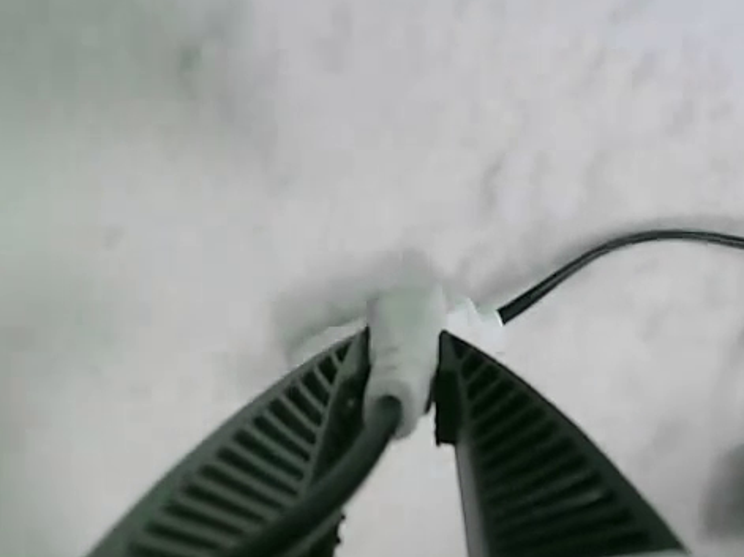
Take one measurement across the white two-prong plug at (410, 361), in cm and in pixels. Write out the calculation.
Actual size ≈ 1.2 cm
Edge pixels: (370, 360), (436, 362)
Size in the image = √((436 - 370)² + (362 - 360)²) = 66 px
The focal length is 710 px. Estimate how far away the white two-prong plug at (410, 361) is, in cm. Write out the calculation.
Depth = focal length × actual size / size in the image = 710 × 1.2 / 66 = 12.9 cm
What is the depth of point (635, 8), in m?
0.22
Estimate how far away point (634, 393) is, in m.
0.23
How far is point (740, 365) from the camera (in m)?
0.24
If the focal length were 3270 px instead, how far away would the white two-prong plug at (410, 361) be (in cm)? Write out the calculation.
Depth = focal length × actual size / size in the image = 3270 × 1.2 / 66 = 59.5 cm
